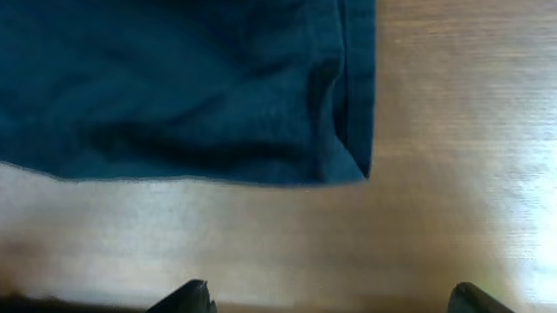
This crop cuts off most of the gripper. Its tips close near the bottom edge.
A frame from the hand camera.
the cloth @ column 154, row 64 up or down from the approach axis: Up.
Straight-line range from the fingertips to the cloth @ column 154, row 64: 14.1 centimetres.
